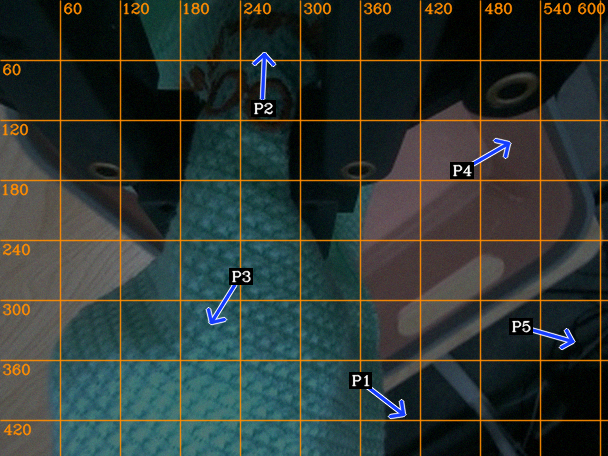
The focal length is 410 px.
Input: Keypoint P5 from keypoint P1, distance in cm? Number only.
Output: 64.0
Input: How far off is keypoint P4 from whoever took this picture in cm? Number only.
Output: 27.2
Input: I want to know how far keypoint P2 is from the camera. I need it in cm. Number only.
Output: 8.2
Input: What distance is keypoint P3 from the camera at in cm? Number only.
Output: 7.2
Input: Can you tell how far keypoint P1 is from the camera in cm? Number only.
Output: 151.5
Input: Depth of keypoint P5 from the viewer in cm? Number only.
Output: 146.5
